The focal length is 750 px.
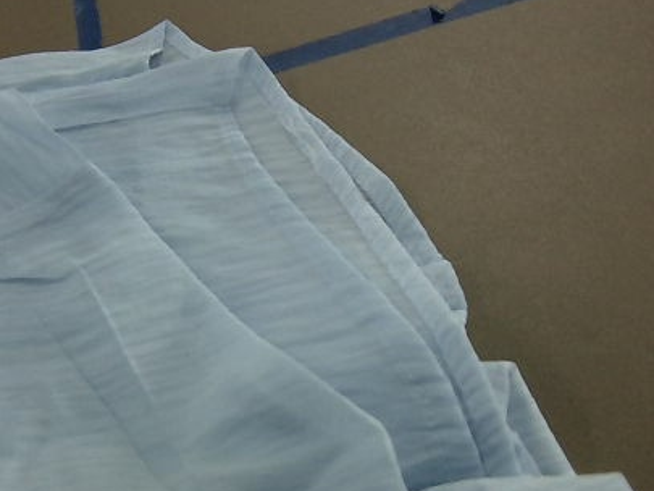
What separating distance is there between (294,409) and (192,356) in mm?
34

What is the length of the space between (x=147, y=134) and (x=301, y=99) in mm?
54

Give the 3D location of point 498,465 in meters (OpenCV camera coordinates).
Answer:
(0.041, 0.054, 0.182)

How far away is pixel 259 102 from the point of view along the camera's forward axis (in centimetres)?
25.8

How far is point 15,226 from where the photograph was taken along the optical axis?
23.4cm

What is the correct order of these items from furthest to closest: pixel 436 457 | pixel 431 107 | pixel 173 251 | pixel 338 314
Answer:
pixel 431 107 → pixel 173 251 → pixel 338 314 → pixel 436 457

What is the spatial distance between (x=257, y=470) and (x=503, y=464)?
60 mm

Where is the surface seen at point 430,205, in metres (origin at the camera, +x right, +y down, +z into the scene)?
(0.031, -0.012, 0.226)

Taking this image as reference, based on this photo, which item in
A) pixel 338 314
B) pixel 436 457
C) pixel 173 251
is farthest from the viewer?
pixel 173 251

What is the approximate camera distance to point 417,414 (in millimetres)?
189

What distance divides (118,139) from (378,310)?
0.114 metres

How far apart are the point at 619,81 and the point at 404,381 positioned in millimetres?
123

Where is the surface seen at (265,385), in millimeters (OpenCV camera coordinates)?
(-16, 37, 194)

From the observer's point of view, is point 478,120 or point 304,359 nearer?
point 304,359

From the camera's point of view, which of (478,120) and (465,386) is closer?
(465,386)

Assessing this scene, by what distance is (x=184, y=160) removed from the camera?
0.812ft

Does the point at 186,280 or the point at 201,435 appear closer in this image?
the point at 201,435

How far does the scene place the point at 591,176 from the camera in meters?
0.225

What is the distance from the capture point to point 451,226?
0.221 metres

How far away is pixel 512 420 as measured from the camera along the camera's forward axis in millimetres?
188

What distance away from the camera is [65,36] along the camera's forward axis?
0.296 metres

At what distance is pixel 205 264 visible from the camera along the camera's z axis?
0.224 metres
